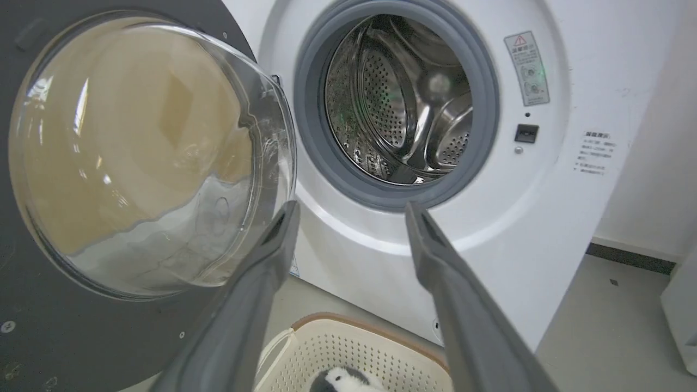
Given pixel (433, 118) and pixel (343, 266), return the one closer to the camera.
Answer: Pixel (343, 266)
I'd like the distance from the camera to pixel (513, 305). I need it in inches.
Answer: About 16.2 in
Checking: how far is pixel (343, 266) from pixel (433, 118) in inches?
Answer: About 18.2 in
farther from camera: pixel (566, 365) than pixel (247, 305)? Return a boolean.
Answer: True
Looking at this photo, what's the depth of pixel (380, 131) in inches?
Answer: About 33.1 in
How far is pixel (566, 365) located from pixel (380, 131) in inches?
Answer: About 28.2 in
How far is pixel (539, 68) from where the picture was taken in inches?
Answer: About 11.3 in
